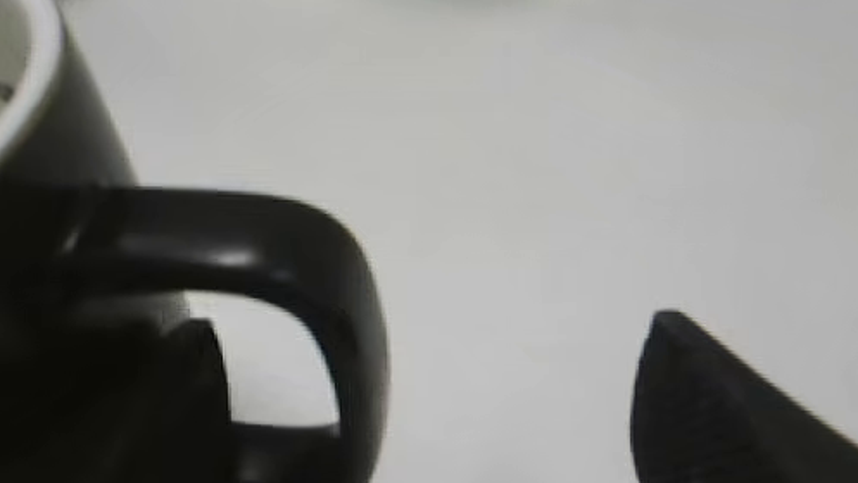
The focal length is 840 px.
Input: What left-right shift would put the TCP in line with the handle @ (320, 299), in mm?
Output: Left: 13 millimetres.
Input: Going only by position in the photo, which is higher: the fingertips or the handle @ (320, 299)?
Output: The handle @ (320, 299).
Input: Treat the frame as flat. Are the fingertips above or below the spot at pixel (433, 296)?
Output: Below.
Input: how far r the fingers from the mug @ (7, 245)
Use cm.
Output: 6.1 centimetres.
